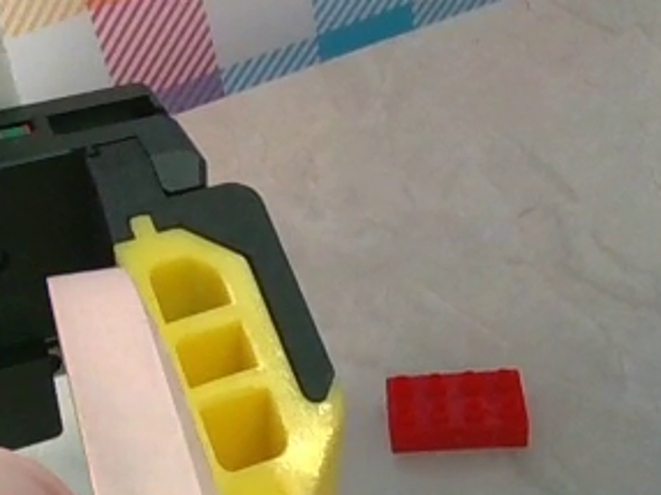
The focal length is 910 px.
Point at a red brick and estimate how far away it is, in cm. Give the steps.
Location: (461, 410)
Edges: (386, 415), (529, 408)
Size in the image = √((529 - 386)² + (415 - 408)²) = 143 px
Actual size ≈ 6.5 cm
Depth = focal length · actual size / size in the image = 910 · 6.5 / 143 = 41.4 cm
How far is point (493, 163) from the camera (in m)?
0.575
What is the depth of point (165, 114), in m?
0.168
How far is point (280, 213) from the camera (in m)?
0.584
